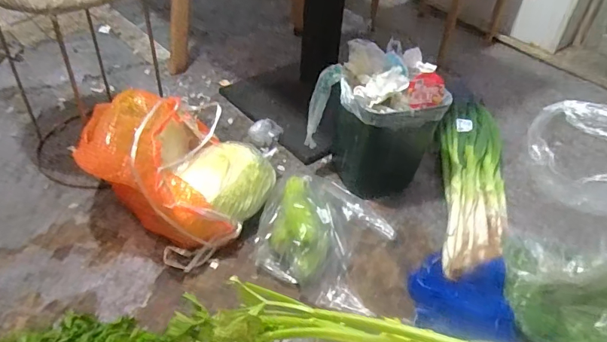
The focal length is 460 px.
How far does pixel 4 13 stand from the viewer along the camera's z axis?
1.81 metres

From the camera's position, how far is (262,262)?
95.7 cm

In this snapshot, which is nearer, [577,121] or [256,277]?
[577,121]

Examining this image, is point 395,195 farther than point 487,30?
No

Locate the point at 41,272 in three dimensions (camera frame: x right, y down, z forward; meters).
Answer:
(-0.539, 0.208, 0.947)

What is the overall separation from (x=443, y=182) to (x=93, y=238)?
84.8 centimetres

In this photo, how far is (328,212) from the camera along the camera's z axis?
101.0 cm

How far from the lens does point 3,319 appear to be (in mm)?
863

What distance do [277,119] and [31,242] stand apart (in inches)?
27.56

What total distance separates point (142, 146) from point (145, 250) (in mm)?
284

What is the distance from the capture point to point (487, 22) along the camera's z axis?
6.187 ft

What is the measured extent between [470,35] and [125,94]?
1.45 metres

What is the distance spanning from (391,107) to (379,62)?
0.10 metres

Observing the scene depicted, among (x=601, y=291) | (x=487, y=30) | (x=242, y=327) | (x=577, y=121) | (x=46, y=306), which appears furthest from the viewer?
(x=487, y=30)

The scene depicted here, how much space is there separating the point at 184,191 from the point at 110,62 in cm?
91.2

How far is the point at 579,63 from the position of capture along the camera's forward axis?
1.95 m

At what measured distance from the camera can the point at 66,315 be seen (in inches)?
34.10

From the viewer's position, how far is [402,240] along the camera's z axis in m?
1.07

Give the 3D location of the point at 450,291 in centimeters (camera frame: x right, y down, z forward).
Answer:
(29.8, 24.5, 93.1)

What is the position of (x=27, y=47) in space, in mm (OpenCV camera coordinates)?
(-955, -426, 1592)

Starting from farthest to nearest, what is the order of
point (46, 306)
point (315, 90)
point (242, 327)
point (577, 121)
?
point (315, 90) > point (46, 306) > point (577, 121) > point (242, 327)

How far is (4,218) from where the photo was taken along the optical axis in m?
1.04

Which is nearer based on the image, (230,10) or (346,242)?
(346,242)
